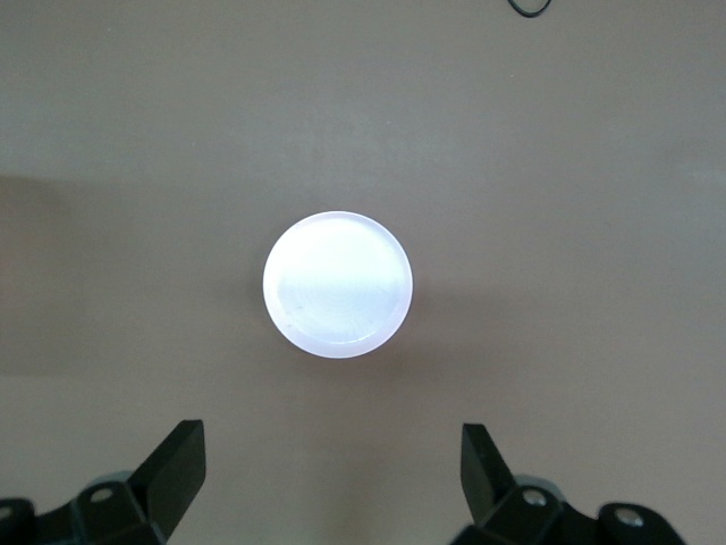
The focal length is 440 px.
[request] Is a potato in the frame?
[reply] No
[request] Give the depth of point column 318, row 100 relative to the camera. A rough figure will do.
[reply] 53 centimeters
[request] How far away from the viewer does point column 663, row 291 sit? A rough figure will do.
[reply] 56 centimeters
